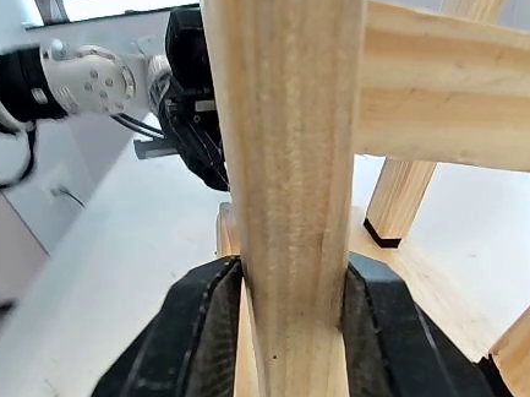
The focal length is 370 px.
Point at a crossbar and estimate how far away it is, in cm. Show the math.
Location: (496, 94)
Endpoints: (508, 168), (525, 33)
Apparent span = √((525 − 508)² + (168 − 33)²) = 136 px
Physical span ≈ 3.2 cm
Depth = focal length × physical span ÷ apparent span = 370 × 3.2 ÷ 136 = 8.7 cm
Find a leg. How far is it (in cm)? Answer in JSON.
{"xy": [282, 130], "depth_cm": 7.1}
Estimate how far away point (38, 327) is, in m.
0.295
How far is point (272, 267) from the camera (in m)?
0.086
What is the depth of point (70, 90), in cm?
31.1
